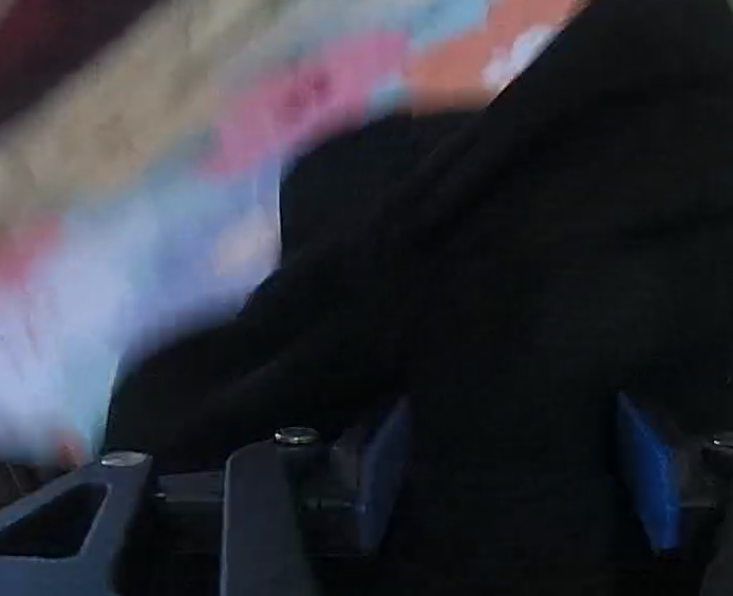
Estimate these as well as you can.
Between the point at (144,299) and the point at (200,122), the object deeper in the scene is the point at (200,122).
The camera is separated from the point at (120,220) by 19 inches.
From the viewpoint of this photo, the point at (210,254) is 15 inches away.
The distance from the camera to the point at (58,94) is 24 inches.
